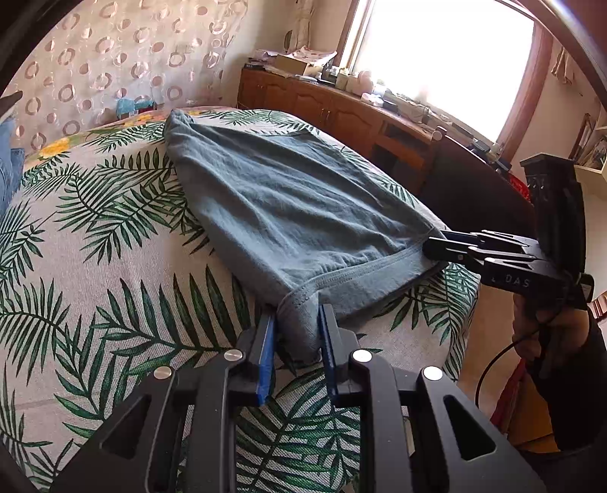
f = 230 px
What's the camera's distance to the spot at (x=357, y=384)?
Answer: ~6.8 cm
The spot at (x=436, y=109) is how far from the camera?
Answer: ~114.3 cm
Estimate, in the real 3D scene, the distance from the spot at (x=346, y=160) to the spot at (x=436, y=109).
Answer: ~149.9 cm
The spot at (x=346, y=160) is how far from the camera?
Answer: ~28.2 cm
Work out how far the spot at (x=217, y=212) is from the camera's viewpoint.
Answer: ~16.3 cm
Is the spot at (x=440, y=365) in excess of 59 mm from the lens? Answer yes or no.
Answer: yes
